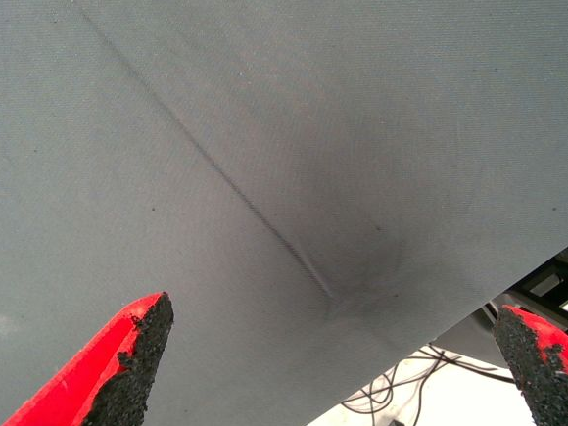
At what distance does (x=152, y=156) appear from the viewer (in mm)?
202

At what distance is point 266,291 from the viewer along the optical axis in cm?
22.0

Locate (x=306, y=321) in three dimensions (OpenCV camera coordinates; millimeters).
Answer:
(13, 65, 225)

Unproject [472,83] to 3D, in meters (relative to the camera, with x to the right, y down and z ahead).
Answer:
(0.099, -0.068, 0.197)

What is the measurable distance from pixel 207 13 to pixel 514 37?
0.515 ft

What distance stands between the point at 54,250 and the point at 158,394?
10.6 centimetres

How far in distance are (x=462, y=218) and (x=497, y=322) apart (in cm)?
12.9

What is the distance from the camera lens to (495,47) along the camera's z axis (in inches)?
7.63

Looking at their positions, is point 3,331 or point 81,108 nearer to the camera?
point 81,108

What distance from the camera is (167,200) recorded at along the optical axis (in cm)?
20.7

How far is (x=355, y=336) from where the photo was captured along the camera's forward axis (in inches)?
8.95

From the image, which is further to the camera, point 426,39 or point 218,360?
point 218,360

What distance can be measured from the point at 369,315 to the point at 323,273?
0.039 metres

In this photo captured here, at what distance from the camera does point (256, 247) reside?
0.215 metres

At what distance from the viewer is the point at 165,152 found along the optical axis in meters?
0.202

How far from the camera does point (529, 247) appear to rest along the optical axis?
216 mm

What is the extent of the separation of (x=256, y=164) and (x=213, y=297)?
0.081 meters

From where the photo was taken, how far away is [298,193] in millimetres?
208

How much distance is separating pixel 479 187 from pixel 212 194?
14.8 centimetres

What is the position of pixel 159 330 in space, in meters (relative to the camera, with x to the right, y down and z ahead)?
(-0.029, 0.027, 0.089)

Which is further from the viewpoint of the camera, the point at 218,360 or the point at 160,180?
the point at 218,360
